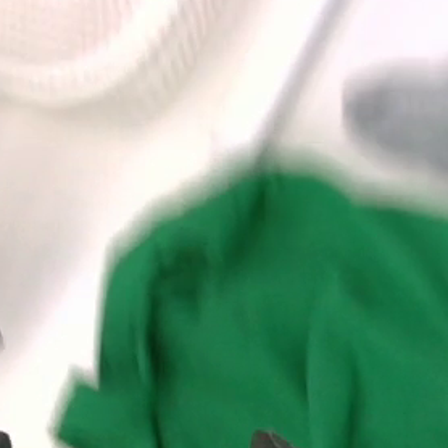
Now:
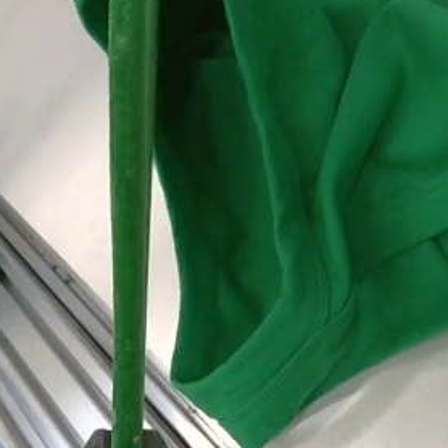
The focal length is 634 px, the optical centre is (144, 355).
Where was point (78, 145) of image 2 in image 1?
[15, 355]
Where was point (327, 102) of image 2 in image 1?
[293, 369]
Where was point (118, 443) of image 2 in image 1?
on the gripper
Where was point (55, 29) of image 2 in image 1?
out of view
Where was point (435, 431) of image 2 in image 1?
out of view
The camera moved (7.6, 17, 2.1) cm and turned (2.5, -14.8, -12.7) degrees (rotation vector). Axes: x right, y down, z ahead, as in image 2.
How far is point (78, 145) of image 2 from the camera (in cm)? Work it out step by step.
Match in image 1: (15, 355)
Lens distortion: small
With the camera's turn undone = (15, 355) rotated by (-2.5, 14.8, 12.7) degrees = (179, 372)
Parallax in y = 372 − 145 = 227 px
Pixels from centre = 372 − 355 = 17 px
Depth = (focal length × move down − pixels from centre × move ahead) / parallax = (634 × 17 − 17 × 2.1) / 227 = (10778 − 35.7) / 227 = 10742.3 / 227 = 47.3 cm
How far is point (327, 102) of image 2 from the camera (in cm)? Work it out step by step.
Match in image 1: (293, 369)
Lens distortion: small
With the camera's turn undone = (293, 369) rotated by (-2.5, 14.8, 12.7) degrees = (470, 455)
Parallax in y = 455 − 102 = 353 px
Pixels from centre = 455 − 355 = 100 px
Depth = (focal length × move down − pixels from centre × move ahead) / parallax = (634 × 17 − 100 × 2.1) / 353 = (10778 − 210) / 353 = 10568 / 353 = 29.9 cm
